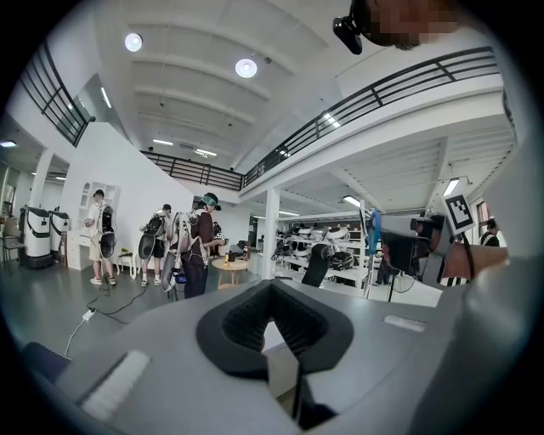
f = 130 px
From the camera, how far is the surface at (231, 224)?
596 cm
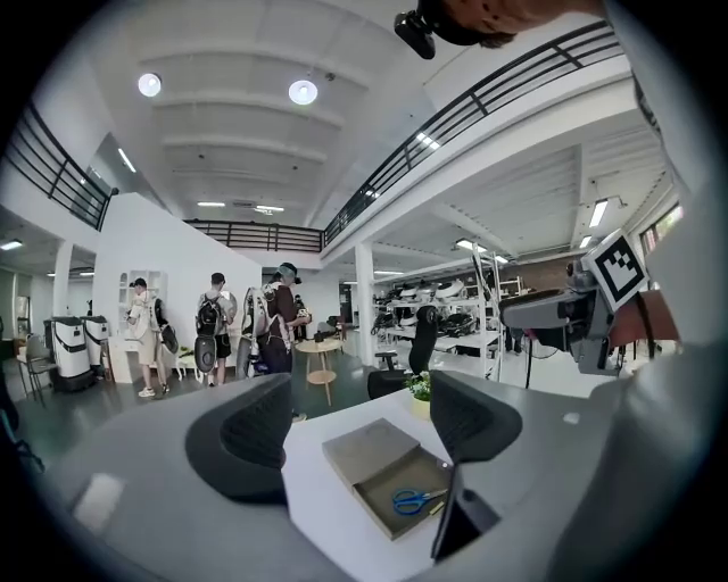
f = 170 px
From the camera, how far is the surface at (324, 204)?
601 cm
